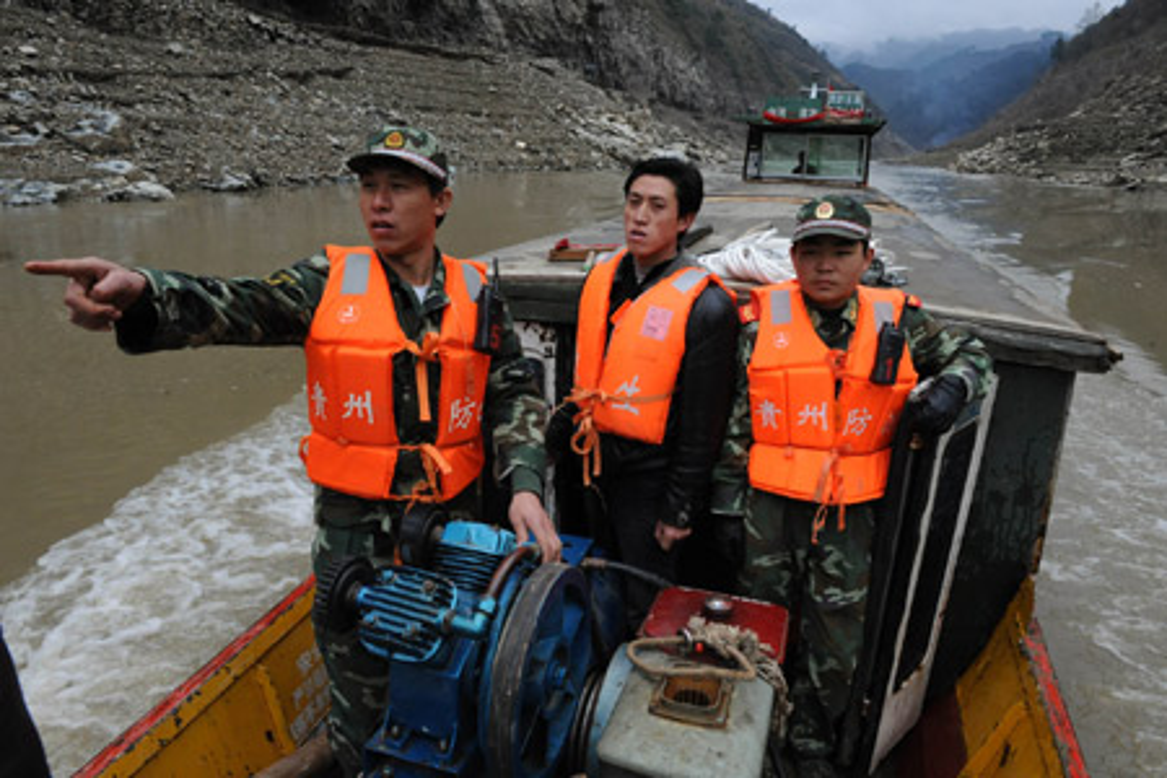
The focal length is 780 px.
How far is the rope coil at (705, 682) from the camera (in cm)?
170.0
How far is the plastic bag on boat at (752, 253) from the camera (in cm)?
312.5
